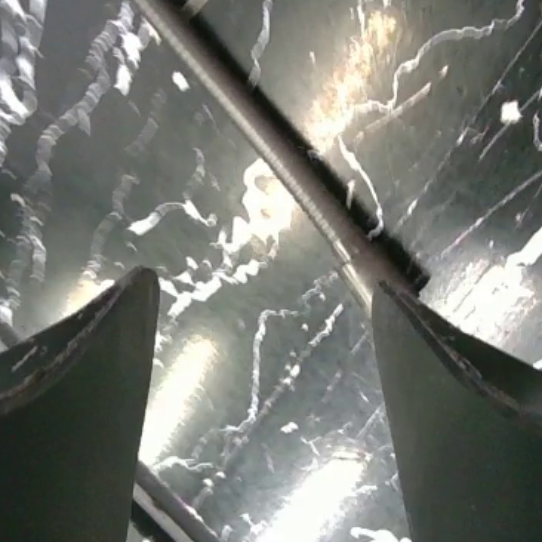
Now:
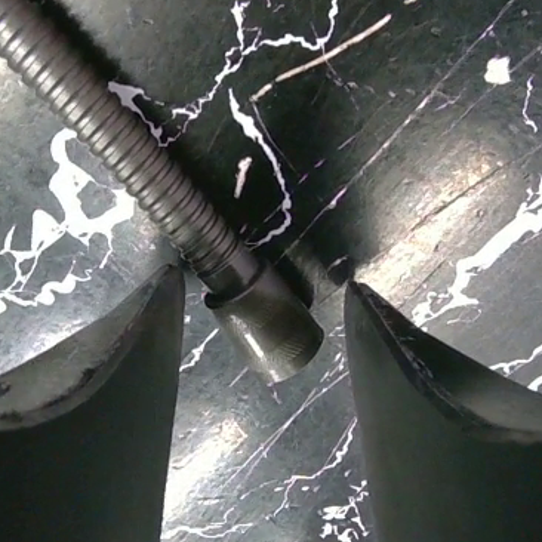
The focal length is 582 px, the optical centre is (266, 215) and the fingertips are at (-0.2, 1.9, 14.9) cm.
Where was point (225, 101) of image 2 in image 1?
[337, 143]
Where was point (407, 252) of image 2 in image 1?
[468, 249]
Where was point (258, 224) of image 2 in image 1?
[362, 225]
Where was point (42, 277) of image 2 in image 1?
[239, 262]
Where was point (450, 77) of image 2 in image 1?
[477, 118]
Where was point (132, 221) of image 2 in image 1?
[290, 226]
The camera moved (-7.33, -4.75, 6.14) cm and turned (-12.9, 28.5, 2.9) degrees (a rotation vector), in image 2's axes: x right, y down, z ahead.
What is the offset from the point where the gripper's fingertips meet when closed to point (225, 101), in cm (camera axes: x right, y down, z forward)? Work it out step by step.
Same point in image 1: (337, 143)
Lens distortion: small
Without the rotation = (337, 143) rotated by (12.9, -28.5, -2.9) degrees = (22, -6)
Disparity in x = 22 - 225 = -203 px
Pixels from centre = 22 - 266 = -244 px
Depth = (focal length * move right - pixels from centre * move ahead) / disparity = (582 * (-7.33) - (-244) * 6.14) / (-203) = (-4266.06 - (-1498.16)) / (-203) = -2767.9 / (-203) = 13.6 cm
Right of the camera = (x - centre x) * depth / focal length = (225 - 266) * 13.6 / 582 = -1.0 cm
Down from the camera = (y - centre y) * depth / focal length = (101 - 215) * 13.6 / 582 = -2.7 cm
From the fingertips = (right, down, depth) - fingertips = (-1.0, -2.7, 13.6) - (-0.2, 1.9, 14.9) = (-0.8, -4.6, -1.3) cm
Is that point where the fingertips would close? no
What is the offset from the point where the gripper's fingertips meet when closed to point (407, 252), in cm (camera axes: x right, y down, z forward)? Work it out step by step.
Same point in image 1: (468, 249)
Lens distortion: small
Without the rotation = (468, 249) rotated by (12.9, -28.5, -2.9) degrees = (168, 113)
Disparity in x = 168 - 407 = -239 px
Pixels from centre = 168 - 266 = -98 px
Depth = (focal length * move right - pixels from centre * move ahead) / disparity = (582 * (-7.33) - (-98) * 6.14) / (-239) = (-4266.06 - (-601.72)) / (-239) = -3664.34 / (-239) = 15.3 cm
Right of the camera = (x - centre x) * depth / focal length = (407 - 266) * 15.3 / 582 = 3.7 cm
Down from the camera = (y - centre y) * depth / focal length = (252 - 215) * 15.3 / 582 = 1.0 cm
From the fingertips = (right, down, depth) - fingertips = (3.7, 1.0, 15.3) - (-0.2, 1.9, 14.9) = (3.9, -0.9, 0.4) cm
Is that point where the fingertips would close? maybe
